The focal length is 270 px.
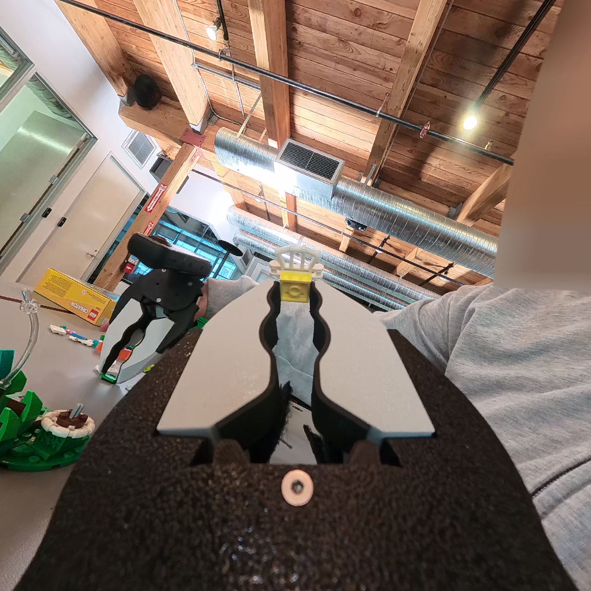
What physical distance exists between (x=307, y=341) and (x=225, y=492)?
1.264 feet

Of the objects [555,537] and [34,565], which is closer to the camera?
[34,565]

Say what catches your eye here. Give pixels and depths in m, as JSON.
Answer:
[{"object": "green leafy build", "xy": [18, 432], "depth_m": 0.137}, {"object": "small yellow plate", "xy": [295, 293], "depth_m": 0.137}]

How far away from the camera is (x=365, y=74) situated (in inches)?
100.11

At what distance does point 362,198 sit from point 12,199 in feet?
15.02

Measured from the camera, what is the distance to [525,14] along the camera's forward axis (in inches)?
70.38

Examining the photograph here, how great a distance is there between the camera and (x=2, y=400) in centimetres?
13.9

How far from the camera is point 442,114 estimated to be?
100.37 inches

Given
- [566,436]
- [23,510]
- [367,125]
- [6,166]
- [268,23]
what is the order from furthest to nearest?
[6,166] → [367,125] → [268,23] → [566,436] → [23,510]

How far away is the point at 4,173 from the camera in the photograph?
3.67 m

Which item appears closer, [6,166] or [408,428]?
[408,428]

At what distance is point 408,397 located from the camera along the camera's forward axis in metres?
0.07

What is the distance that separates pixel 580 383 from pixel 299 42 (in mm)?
3373

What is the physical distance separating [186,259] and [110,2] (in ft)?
15.15

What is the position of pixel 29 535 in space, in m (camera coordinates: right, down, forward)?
(-0.114, 0.104, 0.111)

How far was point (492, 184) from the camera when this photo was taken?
2706 mm

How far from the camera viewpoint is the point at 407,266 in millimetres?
4851

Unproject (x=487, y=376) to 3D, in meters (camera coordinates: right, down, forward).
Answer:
(0.195, 0.084, 0.269)
